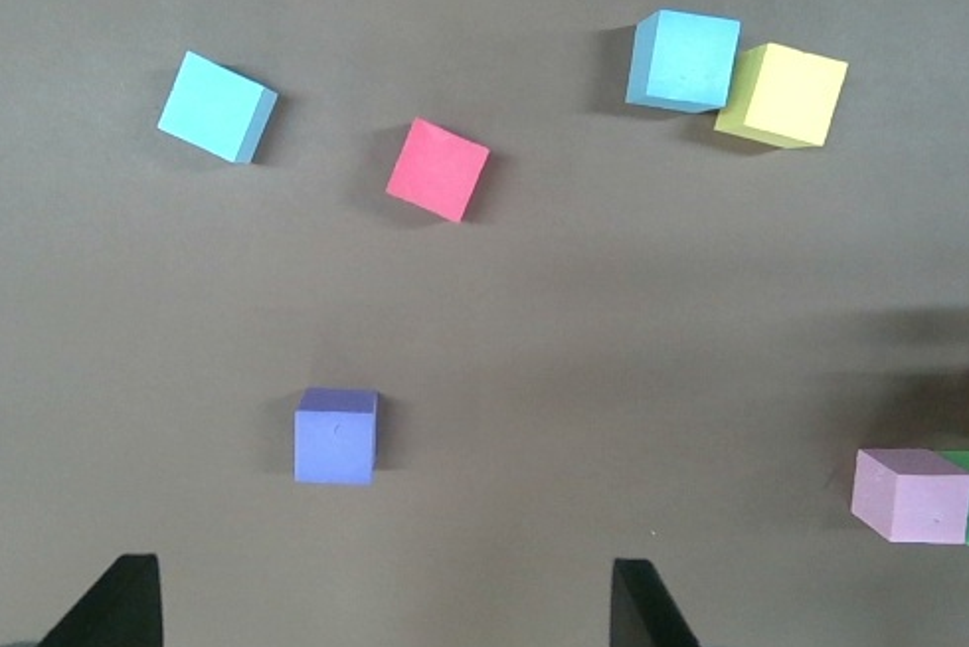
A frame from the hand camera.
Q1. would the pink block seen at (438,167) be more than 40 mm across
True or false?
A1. True.

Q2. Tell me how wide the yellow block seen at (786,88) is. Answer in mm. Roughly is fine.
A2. 74

